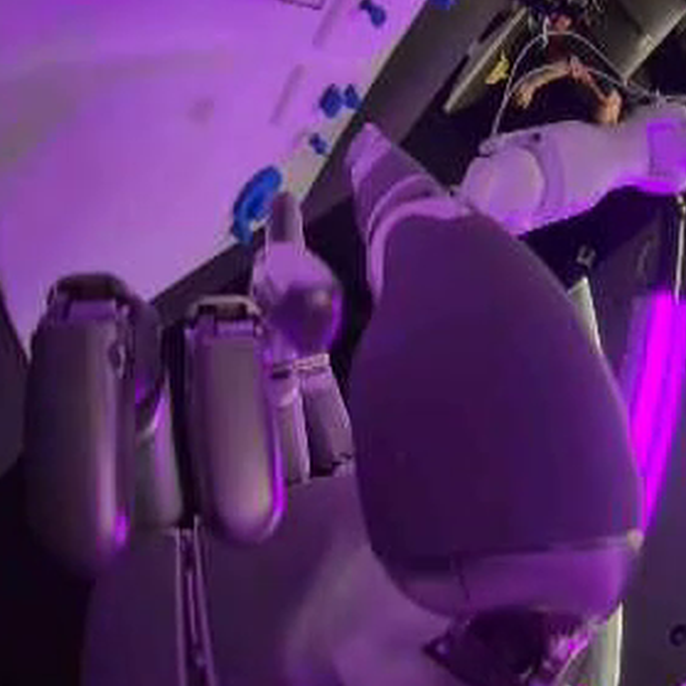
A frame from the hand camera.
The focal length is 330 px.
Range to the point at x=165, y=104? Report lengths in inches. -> Approximately 5.7 in.
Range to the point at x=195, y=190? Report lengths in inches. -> Approximately 9.2 in.
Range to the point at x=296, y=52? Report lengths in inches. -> Approximately 7.8 in.
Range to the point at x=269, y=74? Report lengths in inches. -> Approximately 7.7 in.
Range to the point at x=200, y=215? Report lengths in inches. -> Approximately 10.6 in.
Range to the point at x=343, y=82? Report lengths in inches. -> Approximately 11.0 in.
